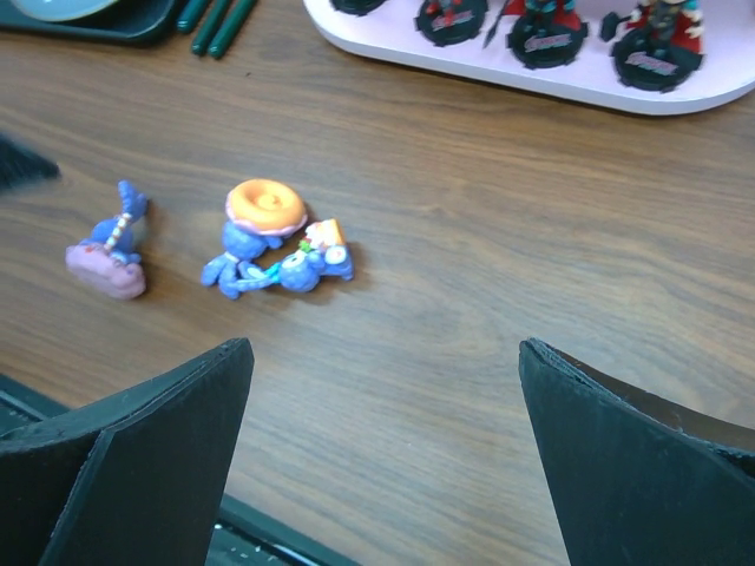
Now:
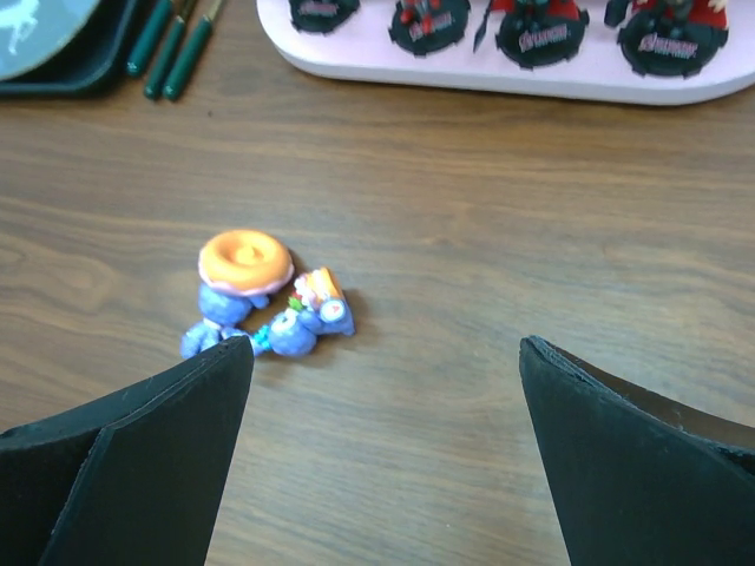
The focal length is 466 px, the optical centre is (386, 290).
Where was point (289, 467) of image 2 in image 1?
[283, 384]
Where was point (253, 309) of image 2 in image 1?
[267, 248]
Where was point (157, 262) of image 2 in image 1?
[188, 200]
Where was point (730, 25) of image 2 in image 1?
[708, 52]
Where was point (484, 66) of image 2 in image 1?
[493, 61]
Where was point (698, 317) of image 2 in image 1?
[642, 298]
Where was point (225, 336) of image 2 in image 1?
[242, 268]
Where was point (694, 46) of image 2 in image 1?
[673, 66]
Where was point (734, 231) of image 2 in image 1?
[684, 229]
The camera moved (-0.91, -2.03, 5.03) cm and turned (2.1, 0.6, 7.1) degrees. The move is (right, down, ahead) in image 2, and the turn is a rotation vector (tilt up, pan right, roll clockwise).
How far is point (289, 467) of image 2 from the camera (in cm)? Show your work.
In image 1: (283, 384)
Lens distortion: small
Corrected for the turn = (283, 384) rotated by (-2.1, -0.6, -7.1) degrees = (291, 415)
Disparity in y = 415 − 467 = -52 px
Pixels from centre = 415 − 290 = 125 px
Depth = (focal length × move down − pixels from centre × move ahead) ÷ disparity = (466 × (-2.03) − 125 × 5.03) ÷ (-52) = (-945.98 − 628.75) ÷ (-52) = -1574.73 ÷ (-52) = 30.3 cm
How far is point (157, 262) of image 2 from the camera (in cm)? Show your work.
In image 1: (188, 200)
Lens distortion: small
Corrected for the turn = (188, 200) rotated by (-2.1, -0.6, -7.1) degrees = (175, 243)
Disparity in y = 243 − 262 = -19 px
Pixels from centre = 243 − 290 = -47 px
Depth = (focal length × move down − pixels from centre × move ahead) ÷ disparity = (466 × (-2.03) − (-47) × 5.03) ÷ (-19) = (-945.98 − (-236.41)) ÷ (-19) = -709.57 ÷ (-19) = 37.3 cm
